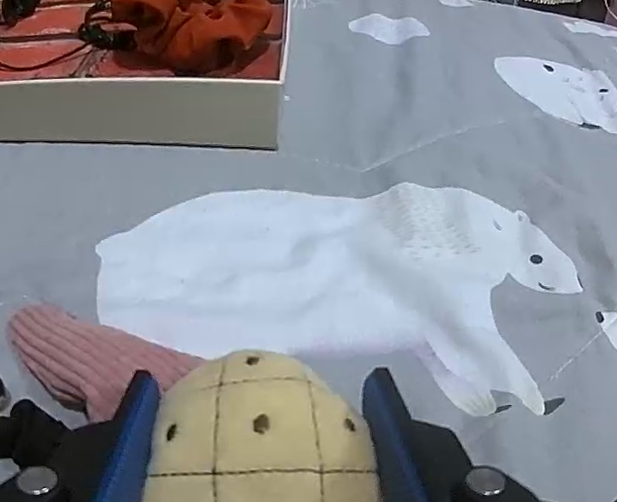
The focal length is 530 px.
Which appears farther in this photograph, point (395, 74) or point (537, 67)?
point (537, 67)

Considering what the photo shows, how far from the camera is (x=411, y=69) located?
31.1cm

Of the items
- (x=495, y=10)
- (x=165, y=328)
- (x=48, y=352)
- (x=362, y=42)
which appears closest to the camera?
(x=48, y=352)

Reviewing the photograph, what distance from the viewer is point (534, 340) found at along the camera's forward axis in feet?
0.557

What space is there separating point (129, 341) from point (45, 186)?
107 mm

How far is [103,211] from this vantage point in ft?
0.666

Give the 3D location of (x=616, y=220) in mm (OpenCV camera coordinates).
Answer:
(148, -14, 223)

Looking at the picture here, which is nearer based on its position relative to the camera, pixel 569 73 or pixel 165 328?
pixel 165 328

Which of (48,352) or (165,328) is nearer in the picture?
(48,352)

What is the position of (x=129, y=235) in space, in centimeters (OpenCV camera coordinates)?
(-6.8, -0.6, 19.5)

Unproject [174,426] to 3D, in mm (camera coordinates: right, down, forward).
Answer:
(-25, 34, 96)

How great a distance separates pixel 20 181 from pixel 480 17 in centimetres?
38.3

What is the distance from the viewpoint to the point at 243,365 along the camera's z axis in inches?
4.22

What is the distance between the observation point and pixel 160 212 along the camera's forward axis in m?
0.206

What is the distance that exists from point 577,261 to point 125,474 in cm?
18.8

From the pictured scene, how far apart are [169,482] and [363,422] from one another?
0.133ft

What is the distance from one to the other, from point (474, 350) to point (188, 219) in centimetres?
11.8

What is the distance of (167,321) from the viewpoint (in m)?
0.167

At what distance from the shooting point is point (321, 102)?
27.6 centimetres

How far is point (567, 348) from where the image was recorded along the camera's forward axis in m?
0.169

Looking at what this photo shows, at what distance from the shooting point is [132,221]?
0.201 meters

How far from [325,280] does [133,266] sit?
69mm

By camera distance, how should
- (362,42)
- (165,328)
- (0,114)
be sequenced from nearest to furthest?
(165,328), (0,114), (362,42)
